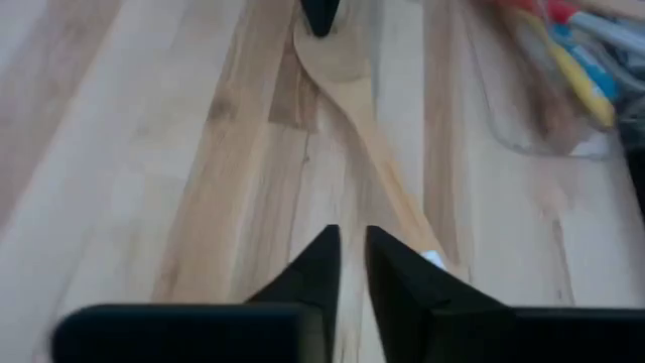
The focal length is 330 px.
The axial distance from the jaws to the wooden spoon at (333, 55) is 0.22 m.
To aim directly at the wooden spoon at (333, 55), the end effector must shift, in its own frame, up.
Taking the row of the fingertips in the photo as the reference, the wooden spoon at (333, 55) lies above it.
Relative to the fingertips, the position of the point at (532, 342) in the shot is lower.
